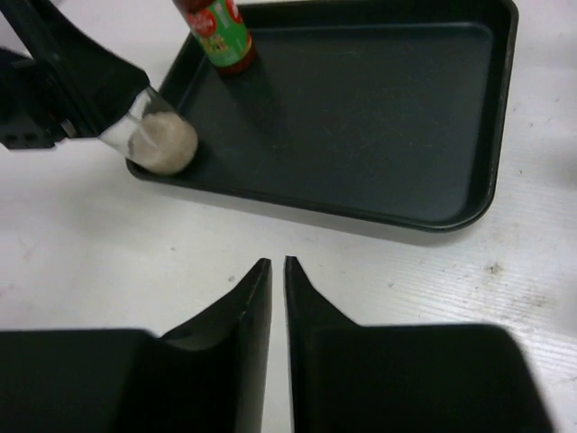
side offset from the gripper to the tray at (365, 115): Right by 7.6 centimetres.
the red bottle left/right of gripper: Left.
remaining gripper advance to the tray: 20.2 centimetres.
TCP approach distance the red bottle: 28.6 centimetres.
